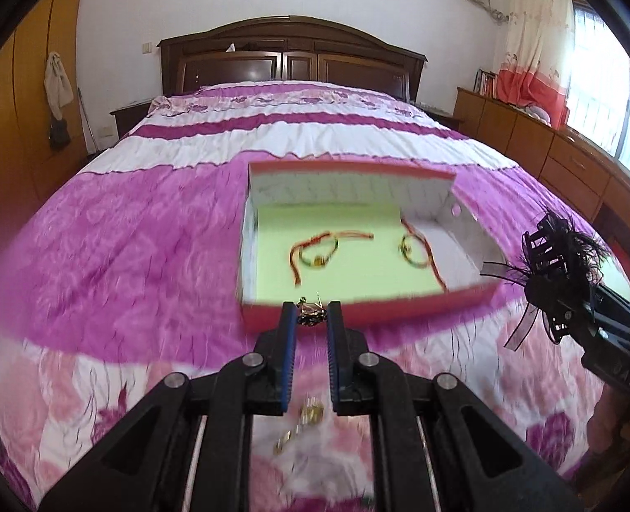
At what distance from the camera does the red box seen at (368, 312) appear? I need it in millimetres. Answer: 193 mm
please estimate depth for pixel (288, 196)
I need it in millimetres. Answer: 298 mm
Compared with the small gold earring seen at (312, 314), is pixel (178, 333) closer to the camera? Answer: no
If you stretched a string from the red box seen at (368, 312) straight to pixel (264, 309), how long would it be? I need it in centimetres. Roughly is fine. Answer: 8 cm
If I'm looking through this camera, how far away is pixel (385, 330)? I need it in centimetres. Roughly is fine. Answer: 22 cm
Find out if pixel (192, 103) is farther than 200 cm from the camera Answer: no
